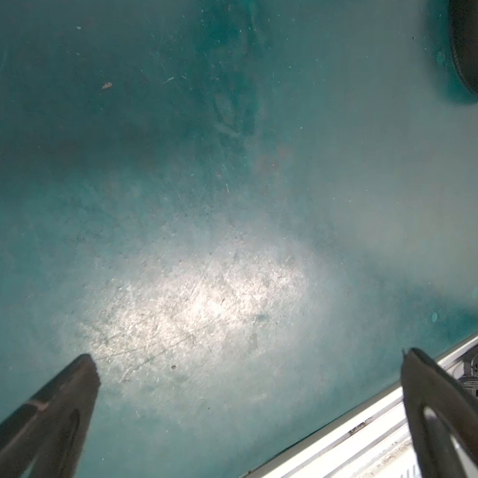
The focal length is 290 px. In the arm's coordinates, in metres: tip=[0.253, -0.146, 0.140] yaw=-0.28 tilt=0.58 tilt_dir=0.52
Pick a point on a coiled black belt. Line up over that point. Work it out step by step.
Coiled black belt: pixel (465, 48)
Where the gripper would land: (166, 276)
Offset right in the picture ~ 0.321 m
Offset up in the picture ~ 0.202 m
Picture right, in the arm's axes = (cos(yaw), sin(yaw)) = (cos(-0.28), sin(-0.28)) = (0.961, -0.276)
Picture up, in the arm's axes = (-sin(yaw), cos(yaw)) = (0.276, 0.961)
Move = offset right * picture right + offset up * picture up = 0.321 * (0.961, -0.276) + 0.202 * (0.276, 0.961) = (0.364, 0.106) m
New position = tip + move = (0.253, -0.146) + (0.364, 0.106) = (0.617, -0.040) m
Distance to move = sqrt(0.364**2 + 0.106**2) = 0.379 m
Lined up before the move (within 0.02 m)? 0.379 >= 0.02, so no
